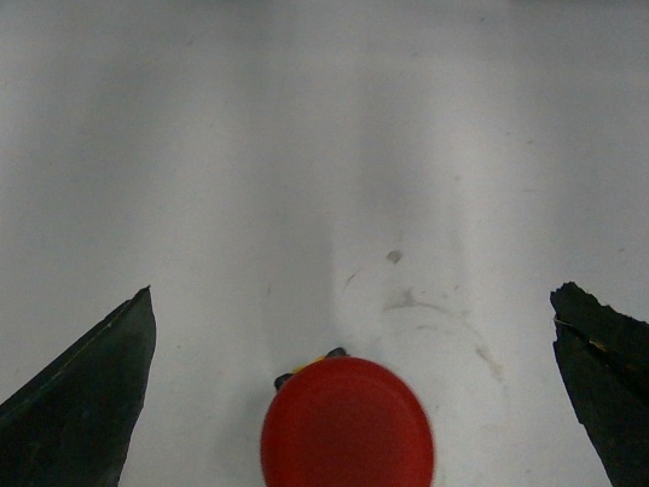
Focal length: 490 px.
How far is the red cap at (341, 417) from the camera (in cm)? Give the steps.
Actual span ≈ 3.5 cm
Edges: (265, 417), (427, 417)
Span in pixels = 427 − 265 = 162 px
Depth = focal length × actual span ÷ span in pixels = 490 × 3.5 ÷ 162 = 10.6 cm
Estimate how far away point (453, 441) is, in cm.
16.4
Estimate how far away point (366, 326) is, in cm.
18.1
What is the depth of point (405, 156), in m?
0.208
